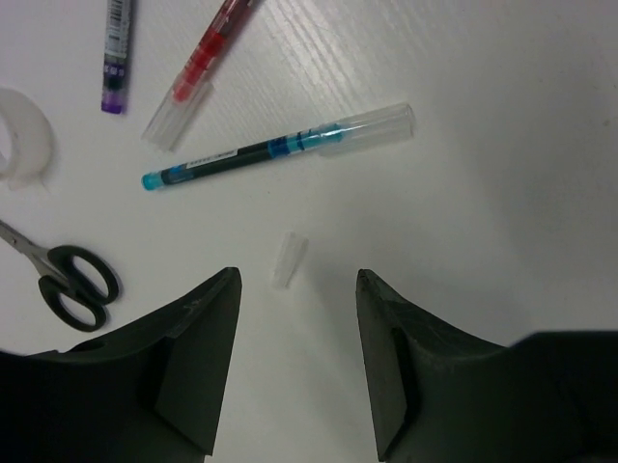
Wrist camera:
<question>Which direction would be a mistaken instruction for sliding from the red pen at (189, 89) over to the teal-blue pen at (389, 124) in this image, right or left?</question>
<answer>Left</answer>
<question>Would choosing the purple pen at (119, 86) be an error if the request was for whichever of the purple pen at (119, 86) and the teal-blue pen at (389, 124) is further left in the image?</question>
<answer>No</answer>
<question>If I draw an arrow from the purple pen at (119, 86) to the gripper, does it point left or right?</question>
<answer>Right</answer>
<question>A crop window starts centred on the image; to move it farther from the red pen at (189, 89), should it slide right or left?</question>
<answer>Right</answer>
